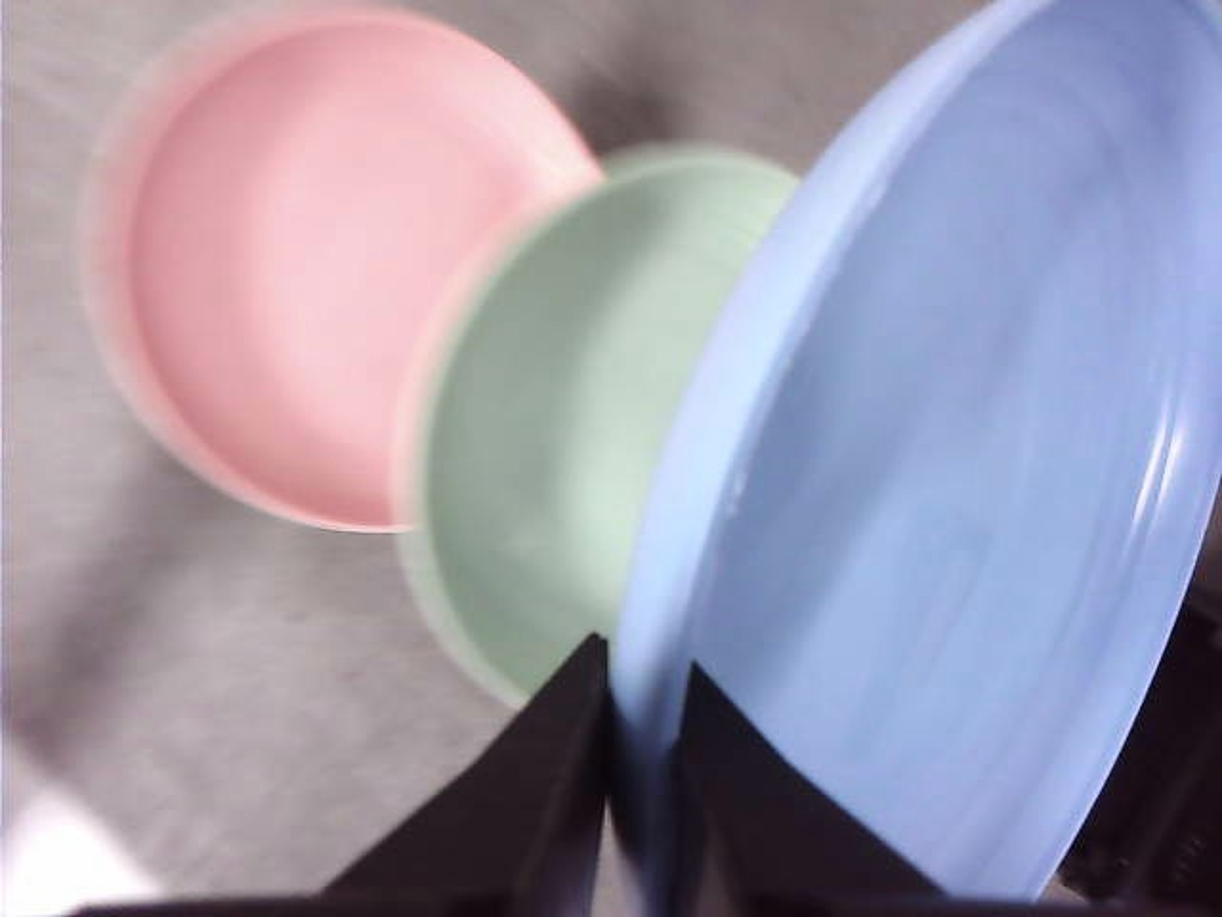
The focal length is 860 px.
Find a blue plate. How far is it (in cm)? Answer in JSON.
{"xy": [936, 486], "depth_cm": 19.0}
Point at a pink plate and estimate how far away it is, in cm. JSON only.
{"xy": [308, 182], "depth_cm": 35.7}
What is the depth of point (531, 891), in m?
0.070
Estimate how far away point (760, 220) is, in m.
0.289
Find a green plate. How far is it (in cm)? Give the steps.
Location: (569, 362)
Edge pixels: (460, 662), (670, 150)
Size in the image = √((670 − 460)² + (662 − 150)²) = 553 px
Real size ≈ 16.7 cm
Depth = focal length × real size / size in the image = 860 × 16.7 / 553 = 26.0 cm
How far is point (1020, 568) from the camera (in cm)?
21.6
